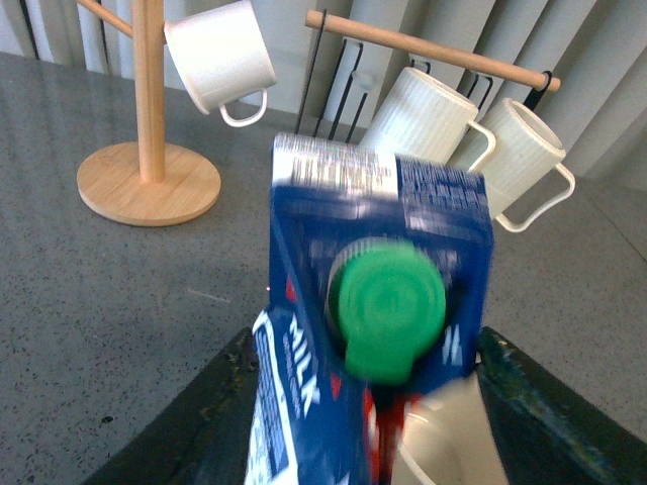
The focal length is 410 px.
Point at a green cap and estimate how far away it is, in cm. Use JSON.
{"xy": [386, 303], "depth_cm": 9.1}
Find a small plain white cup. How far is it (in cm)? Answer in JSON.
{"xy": [218, 56], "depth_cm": 29.8}
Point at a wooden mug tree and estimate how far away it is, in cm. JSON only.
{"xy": [151, 151], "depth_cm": 36.4}
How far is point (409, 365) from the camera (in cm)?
9.5
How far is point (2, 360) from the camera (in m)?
0.240
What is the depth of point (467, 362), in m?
0.093
